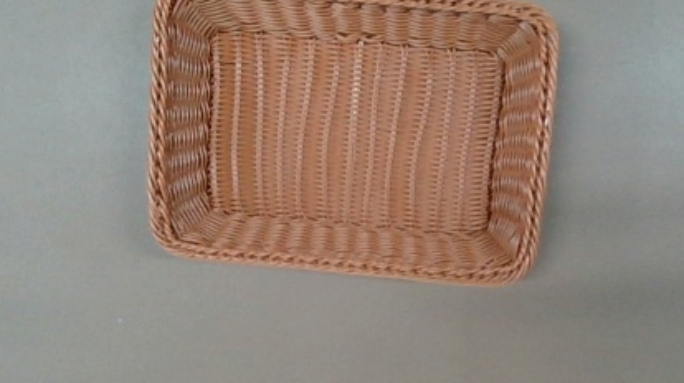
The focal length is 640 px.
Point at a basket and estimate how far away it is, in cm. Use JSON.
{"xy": [357, 129], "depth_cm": 60.8}
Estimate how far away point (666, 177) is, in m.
0.616
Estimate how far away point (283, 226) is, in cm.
61.0
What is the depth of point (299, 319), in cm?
64.0
